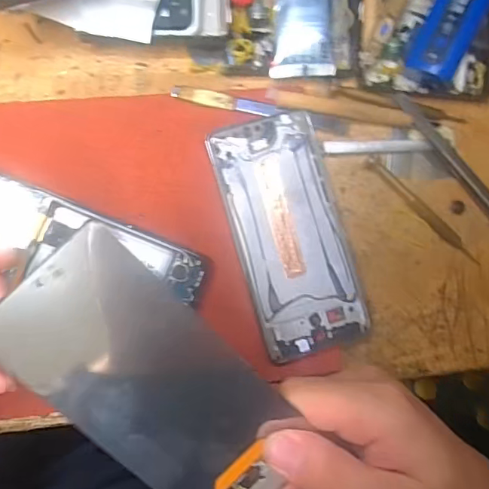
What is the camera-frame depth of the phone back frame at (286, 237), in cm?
32.0
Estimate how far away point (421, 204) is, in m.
0.334
